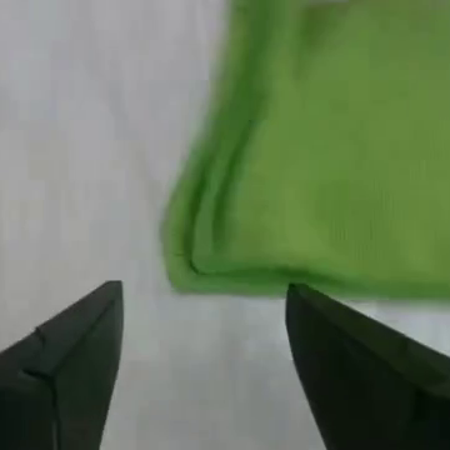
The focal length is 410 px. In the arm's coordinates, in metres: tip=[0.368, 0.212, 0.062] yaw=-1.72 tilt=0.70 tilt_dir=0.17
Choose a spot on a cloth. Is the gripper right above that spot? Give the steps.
Cloth: at (373, 183)
Spot straight below the gripper: (235, 314)
Gap right in the image ≈ 0.062 m
Gap up in the image ≈ 0.055 m
Image right, in the arm's axes = (cos(yaw), sin(yaw)) = (cos(-1.72), sin(-1.72)) = (-0.149, -0.989)
Image up, in the arm's axes = (-sin(yaw), cos(yaw)) = (0.989, -0.149)
Move = gap right × image right + gap up × image up = 0.062 × (-0.149, -0.989) + 0.055 × (0.989, -0.149) = (0.045, -0.070) m
New position = tip + move = (0.368, 0.212) + (0.045, -0.070) = (0.413, 0.142) m
Length of the move = √(0.045² + (-0.070)²) = 0.083 m
Lined up (within 0.02 m)? 0.083 ≥ 0.02, so no
